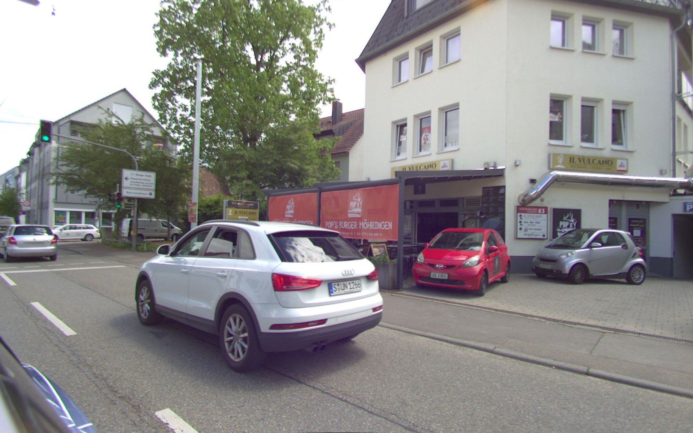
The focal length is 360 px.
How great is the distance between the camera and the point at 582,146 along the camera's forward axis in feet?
40.3

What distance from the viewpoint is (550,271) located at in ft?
33.8

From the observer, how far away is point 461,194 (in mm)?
13041

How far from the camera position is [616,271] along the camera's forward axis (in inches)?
390

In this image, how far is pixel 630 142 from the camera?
506 inches

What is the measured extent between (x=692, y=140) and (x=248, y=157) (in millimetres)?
19971

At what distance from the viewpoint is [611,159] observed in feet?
40.5

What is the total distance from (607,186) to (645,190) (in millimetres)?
1544

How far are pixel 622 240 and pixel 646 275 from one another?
1.10m

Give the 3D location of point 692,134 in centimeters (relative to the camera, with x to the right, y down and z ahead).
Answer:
(1515, -339, 1554)

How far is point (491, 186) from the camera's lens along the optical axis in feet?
39.8

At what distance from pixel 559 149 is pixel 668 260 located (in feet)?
19.0

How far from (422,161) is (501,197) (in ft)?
12.0

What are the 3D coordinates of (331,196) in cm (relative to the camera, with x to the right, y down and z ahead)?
(-30, -55, 1090)

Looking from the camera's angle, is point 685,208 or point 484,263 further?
point 685,208

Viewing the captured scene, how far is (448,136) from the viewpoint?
13.9 metres

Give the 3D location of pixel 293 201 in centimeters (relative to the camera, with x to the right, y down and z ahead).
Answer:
(-165, -48, 1251)

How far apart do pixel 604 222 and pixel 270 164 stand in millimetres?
14350

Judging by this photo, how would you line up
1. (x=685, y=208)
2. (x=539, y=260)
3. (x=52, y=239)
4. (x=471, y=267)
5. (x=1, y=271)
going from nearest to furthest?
(x=471, y=267) < (x=539, y=260) < (x=1, y=271) < (x=685, y=208) < (x=52, y=239)

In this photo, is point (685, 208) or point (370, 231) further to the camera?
point (685, 208)

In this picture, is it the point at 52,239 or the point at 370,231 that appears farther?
the point at 52,239

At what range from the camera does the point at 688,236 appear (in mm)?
15685

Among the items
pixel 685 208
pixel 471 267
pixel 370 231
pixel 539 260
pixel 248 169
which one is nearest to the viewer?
pixel 471 267
